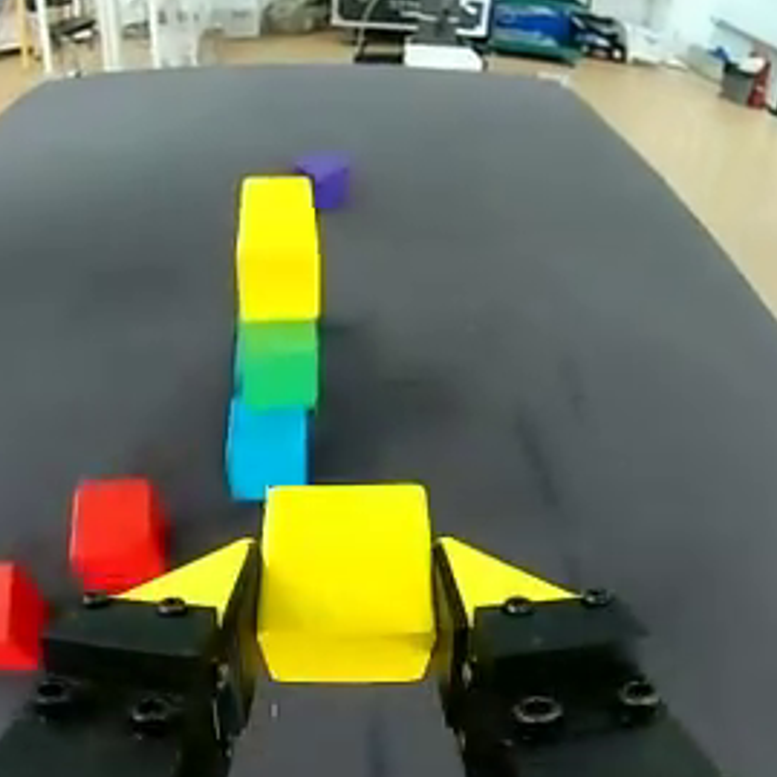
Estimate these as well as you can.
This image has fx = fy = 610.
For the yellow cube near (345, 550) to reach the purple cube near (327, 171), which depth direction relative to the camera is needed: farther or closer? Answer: Farther
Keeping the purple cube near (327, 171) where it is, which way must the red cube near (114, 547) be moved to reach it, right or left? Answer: Right
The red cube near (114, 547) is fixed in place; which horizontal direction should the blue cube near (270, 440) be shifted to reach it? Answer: Left
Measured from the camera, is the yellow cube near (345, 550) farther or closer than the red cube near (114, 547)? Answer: Closer
